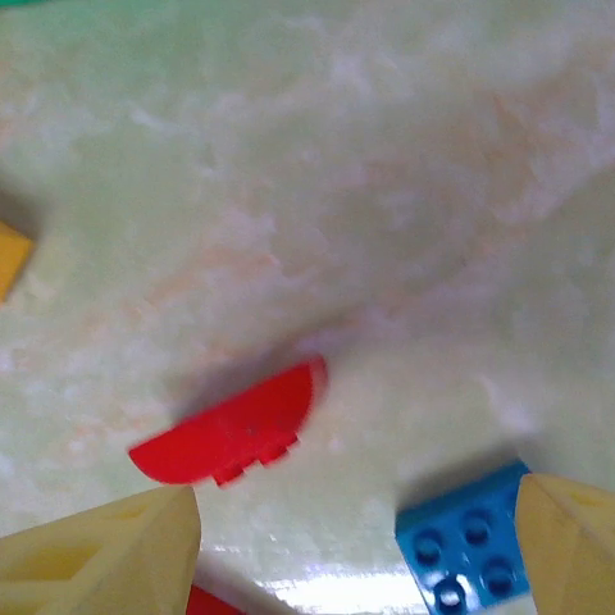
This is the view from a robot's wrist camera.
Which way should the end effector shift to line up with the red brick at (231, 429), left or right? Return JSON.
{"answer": "left"}
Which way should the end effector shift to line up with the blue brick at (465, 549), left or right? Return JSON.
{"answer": "right"}
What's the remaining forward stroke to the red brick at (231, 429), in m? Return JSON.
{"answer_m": 0.052}
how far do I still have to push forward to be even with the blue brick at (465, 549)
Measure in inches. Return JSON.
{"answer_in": 1.5}
